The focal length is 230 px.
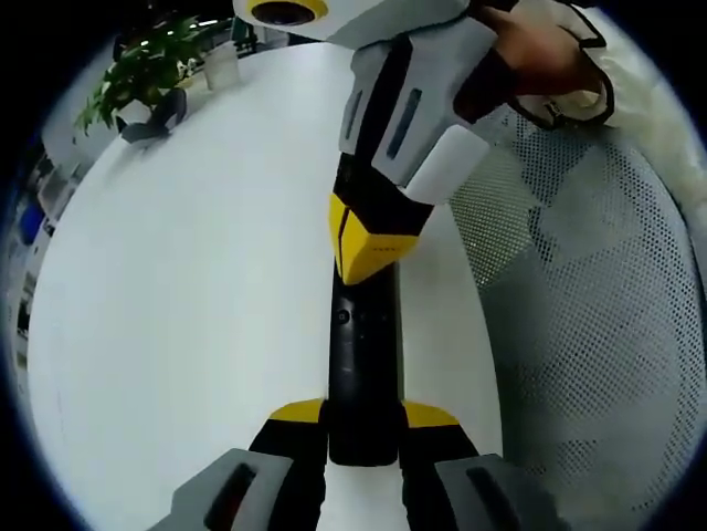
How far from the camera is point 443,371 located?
5.34 inches

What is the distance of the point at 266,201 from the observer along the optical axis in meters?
0.183

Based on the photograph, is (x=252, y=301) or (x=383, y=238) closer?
(x=383, y=238)

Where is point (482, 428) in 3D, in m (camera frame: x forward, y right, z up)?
(0.119, 0.077, -0.097)

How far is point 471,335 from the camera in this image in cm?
14.6

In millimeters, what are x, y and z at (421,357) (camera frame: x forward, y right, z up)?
(139, 35, -47)

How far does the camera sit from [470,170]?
0.064m

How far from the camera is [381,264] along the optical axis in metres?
0.110

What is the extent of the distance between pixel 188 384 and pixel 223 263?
0.096 metres

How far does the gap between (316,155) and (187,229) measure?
0.148 meters

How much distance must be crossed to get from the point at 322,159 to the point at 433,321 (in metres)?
0.182

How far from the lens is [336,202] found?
0.367ft

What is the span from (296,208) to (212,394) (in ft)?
0.510

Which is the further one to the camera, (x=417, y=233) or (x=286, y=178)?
(x=286, y=178)

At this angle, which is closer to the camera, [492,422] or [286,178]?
[492,422]

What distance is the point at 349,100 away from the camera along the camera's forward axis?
0.293ft

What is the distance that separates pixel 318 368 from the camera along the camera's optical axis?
133mm

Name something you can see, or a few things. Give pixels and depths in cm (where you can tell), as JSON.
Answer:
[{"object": "white mesh chair", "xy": [597, 332]}, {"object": "potted plant", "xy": [138, 72]}, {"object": "white table", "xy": [188, 277], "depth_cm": 15.0}, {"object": "long black remote control", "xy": [359, 360], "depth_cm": 12.2}]
